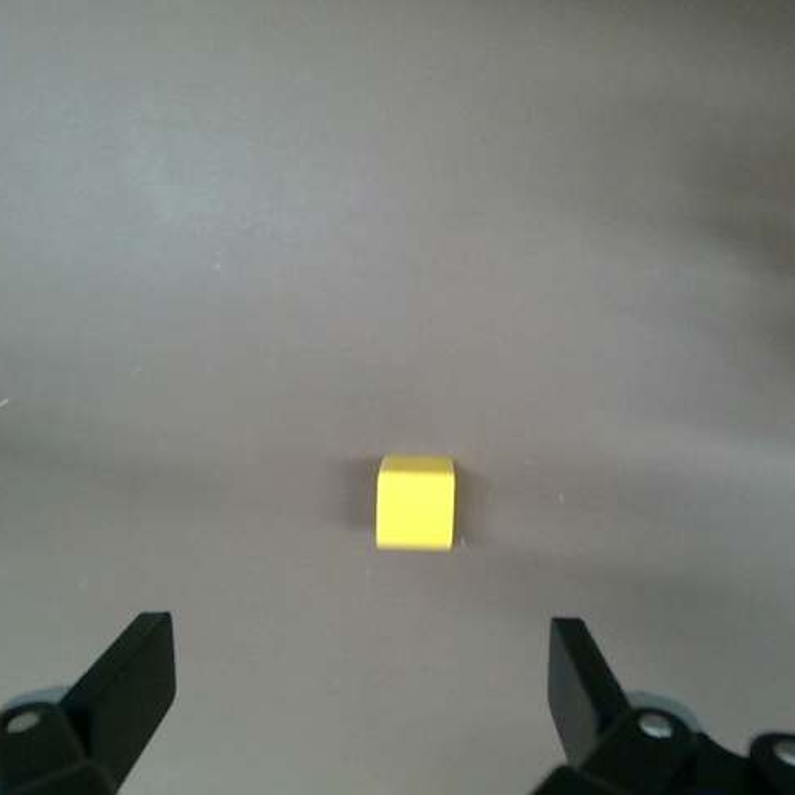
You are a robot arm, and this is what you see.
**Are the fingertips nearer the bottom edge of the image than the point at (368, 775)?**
No

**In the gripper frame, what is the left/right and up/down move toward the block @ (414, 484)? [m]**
Right by 0.016 m, then down by 0.022 m

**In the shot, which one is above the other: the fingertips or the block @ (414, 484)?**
The block @ (414, 484)

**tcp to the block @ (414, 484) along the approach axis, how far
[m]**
0.242 m

